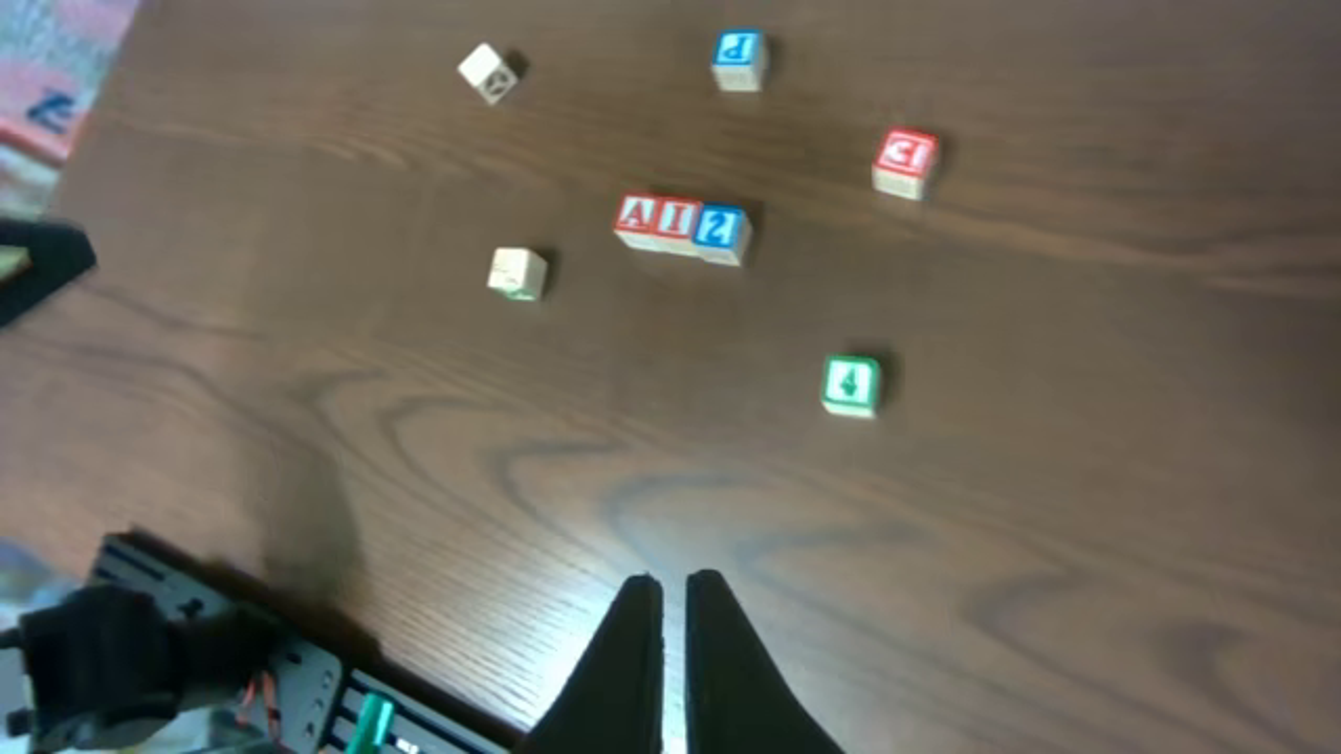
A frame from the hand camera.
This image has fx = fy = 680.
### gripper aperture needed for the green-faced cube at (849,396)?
3.1 centimetres

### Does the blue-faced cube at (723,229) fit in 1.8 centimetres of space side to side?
No

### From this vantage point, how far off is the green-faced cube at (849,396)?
40.0 centimetres

